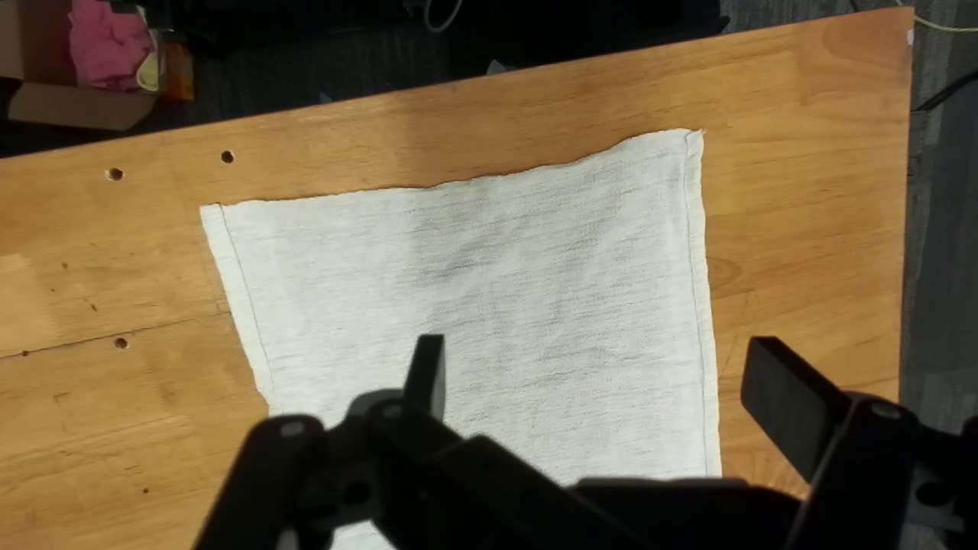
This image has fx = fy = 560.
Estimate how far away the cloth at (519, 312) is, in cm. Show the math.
True size ~ 40.2 cm
Edge pixels: (237, 329), (709, 301)
Size in pixels = sqrt((709 - 237)**2 + (329 - 301)**2) = 473 px
Depth = focal length * true size / size in pixels = 560 * 40.2 / 473 = 47.6 cm
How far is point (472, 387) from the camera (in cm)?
49.2
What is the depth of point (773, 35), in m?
0.446
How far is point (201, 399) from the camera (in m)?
0.462
